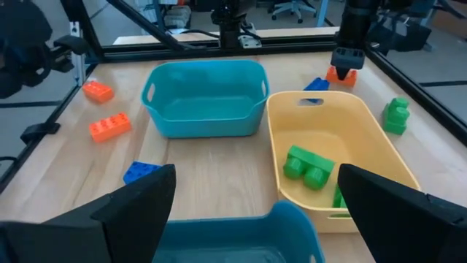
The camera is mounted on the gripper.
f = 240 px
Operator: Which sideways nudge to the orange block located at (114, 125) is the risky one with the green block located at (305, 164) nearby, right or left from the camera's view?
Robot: right
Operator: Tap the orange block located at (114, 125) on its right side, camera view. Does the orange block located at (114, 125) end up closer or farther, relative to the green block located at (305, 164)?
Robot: farther
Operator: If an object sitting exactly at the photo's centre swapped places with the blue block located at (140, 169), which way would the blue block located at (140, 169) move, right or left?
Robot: right
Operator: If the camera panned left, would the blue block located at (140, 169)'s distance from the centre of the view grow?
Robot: no
